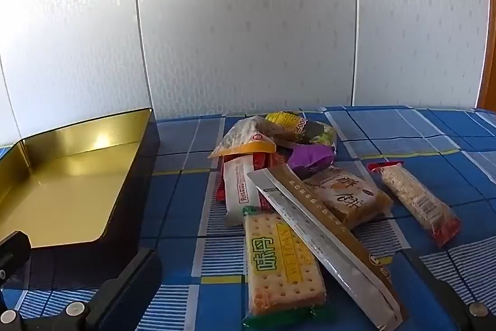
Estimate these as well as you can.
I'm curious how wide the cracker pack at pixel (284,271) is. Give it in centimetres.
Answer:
About 5.0 centimetres.
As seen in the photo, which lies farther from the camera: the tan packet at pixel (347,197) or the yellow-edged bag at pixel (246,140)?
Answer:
The yellow-edged bag.
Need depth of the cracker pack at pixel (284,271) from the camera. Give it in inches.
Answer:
About 7.2 inches.
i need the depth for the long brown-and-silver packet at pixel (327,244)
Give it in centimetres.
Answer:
About 19.5 centimetres.
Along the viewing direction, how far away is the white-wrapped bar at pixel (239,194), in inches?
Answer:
About 10.2 inches.
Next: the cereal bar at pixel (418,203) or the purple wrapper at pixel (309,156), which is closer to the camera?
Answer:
The cereal bar.
